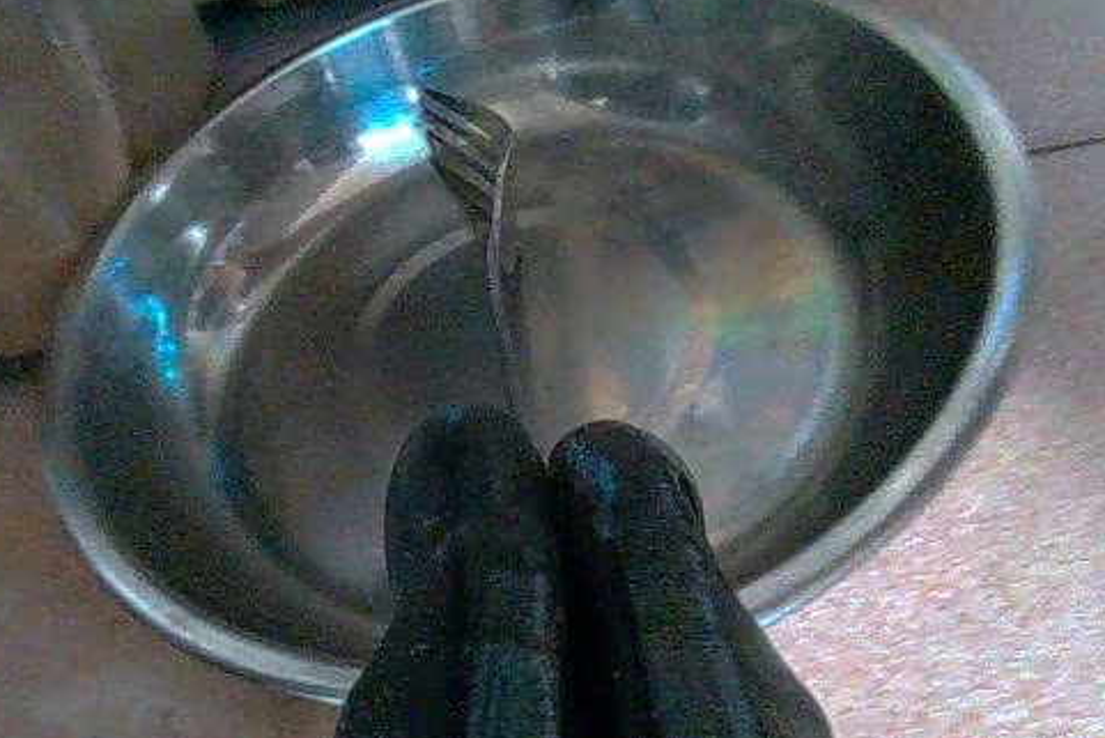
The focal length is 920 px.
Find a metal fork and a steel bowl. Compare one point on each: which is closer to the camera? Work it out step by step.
Metal fork: pixel (476, 189), depth ≈ 20.5 cm
Steel bowl: pixel (848, 258), depth ≈ 17.3 cm
Comparison: 17.3 < 20.5
Closer to the camera: steel bowl
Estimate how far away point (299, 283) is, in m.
0.21
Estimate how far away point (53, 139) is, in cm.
16.9
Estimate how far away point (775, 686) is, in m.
0.06
